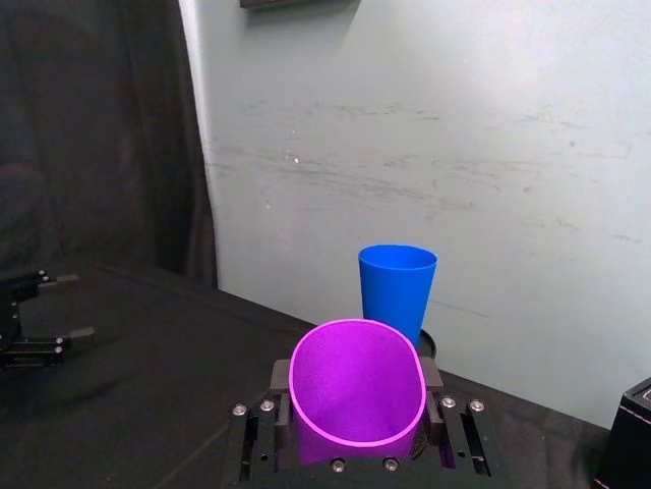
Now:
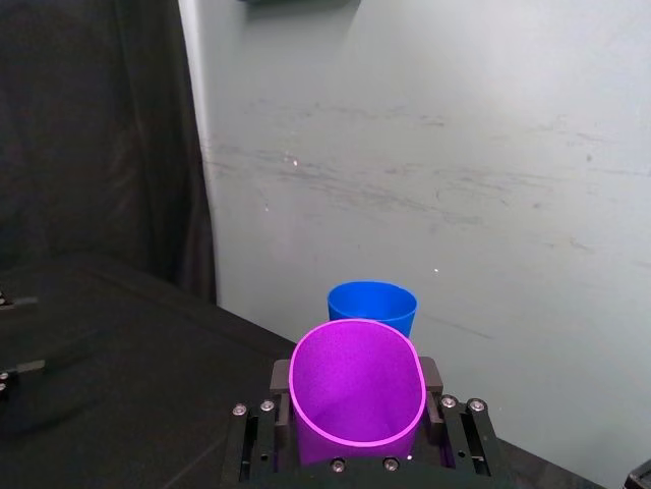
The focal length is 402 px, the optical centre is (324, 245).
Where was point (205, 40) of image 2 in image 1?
[206, 45]
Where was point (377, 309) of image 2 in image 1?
[398, 269]
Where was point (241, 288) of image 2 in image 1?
[243, 286]
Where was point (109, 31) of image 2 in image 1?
[115, 36]
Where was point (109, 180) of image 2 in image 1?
[115, 180]
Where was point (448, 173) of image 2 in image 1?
[443, 163]
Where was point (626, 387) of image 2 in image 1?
[613, 353]
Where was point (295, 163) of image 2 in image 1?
[296, 160]
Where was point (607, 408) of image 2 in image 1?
[597, 374]
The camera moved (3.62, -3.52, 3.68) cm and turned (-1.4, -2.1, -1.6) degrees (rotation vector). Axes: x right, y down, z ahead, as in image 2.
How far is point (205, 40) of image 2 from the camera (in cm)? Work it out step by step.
Same point in image 1: (206, 45)
Lens distortion: small
Without the rotation = (206, 45) rotated by (1.4, 2.1, 1.6) degrees = (226, 32)
Shift in x = 226 − 205 = 21 px
Pixels from centre = 226 − 324 = -98 px
Depth = (focal length × move right − pixels from centre × move ahead) ÷ shift = (402 × 3.62 − (-98) × 3.68) ÷ 21 = (1455.24 − (-360.64)) ÷ 21 = 1815.88 ÷ 21 = 86.5 cm
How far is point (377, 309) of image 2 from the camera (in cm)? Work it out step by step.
Same point in image 1: (398, 269)
Lens distortion: small
Without the rotation = (398, 269) rotated by (1.4, 2.1, 1.6) degrees = (413, 262)
Shift in y = 262 − 309 = -47 px
Pixels from centre = 262 − 245 = 17 px
Depth = (focal length × move down − pixels from centre × move ahead) ÷ shift = (402 × (-3.52) − 17 × 3.68) ÷ (-47) = (-1415.04 − 62.56) ÷ (-47) = -1477.6 ÷ (-47) = 31.4 cm
